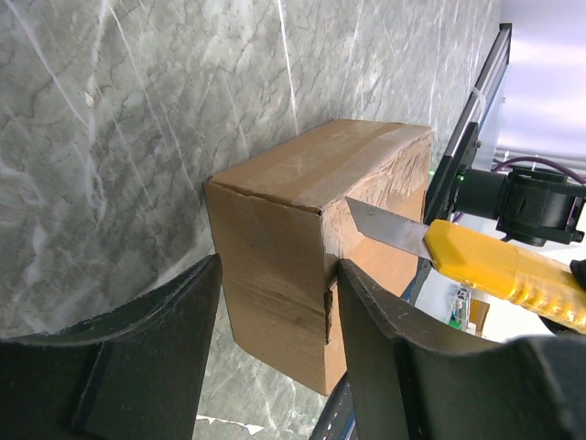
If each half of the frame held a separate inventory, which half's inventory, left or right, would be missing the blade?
left
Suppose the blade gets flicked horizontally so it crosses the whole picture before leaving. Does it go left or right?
left
